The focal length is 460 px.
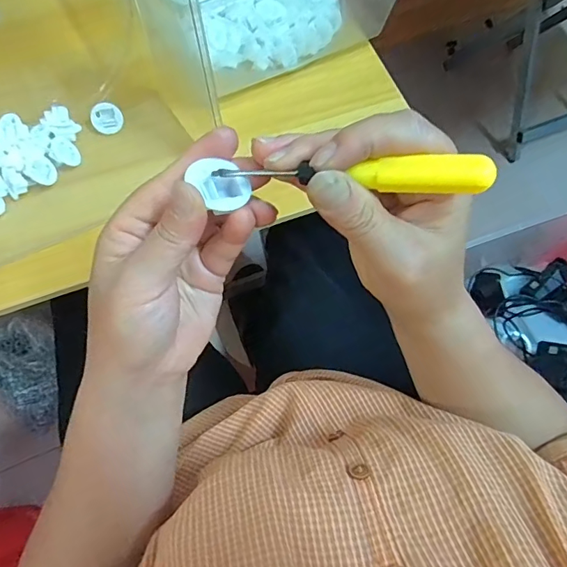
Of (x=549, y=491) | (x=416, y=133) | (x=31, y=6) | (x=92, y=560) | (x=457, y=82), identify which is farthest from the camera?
(x=457, y=82)

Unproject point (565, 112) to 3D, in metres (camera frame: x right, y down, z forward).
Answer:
(0.879, -0.534, 1.429)

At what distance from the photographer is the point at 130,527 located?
0.307 m

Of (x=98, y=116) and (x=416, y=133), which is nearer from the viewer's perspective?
(x=416, y=133)

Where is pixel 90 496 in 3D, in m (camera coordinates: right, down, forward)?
(-0.120, 0.133, 0.286)

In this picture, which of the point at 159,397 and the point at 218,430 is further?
the point at 218,430

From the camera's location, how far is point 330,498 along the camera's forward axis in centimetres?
26.2

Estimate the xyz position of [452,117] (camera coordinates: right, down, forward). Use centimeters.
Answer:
(64.3, -63.2, 174.6)

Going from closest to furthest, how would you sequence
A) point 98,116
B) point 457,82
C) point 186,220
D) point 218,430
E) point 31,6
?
point 186,220, point 218,430, point 98,116, point 31,6, point 457,82

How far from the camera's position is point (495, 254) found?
73.1cm

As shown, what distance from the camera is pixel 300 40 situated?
58.9 centimetres

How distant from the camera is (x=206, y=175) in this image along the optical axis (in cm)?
23.3

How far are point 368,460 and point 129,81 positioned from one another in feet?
1.619

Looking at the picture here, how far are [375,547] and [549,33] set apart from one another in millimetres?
1871

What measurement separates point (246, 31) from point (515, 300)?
538 mm

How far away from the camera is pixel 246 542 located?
23.8 centimetres

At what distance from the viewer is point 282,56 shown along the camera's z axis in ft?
1.883

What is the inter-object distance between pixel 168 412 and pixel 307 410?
13.0cm

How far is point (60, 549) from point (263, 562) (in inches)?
5.99

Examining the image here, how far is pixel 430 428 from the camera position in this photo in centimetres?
30.5

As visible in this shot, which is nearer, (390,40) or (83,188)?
(83,188)

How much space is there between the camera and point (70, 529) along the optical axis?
0.291m

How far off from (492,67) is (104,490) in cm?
166.3
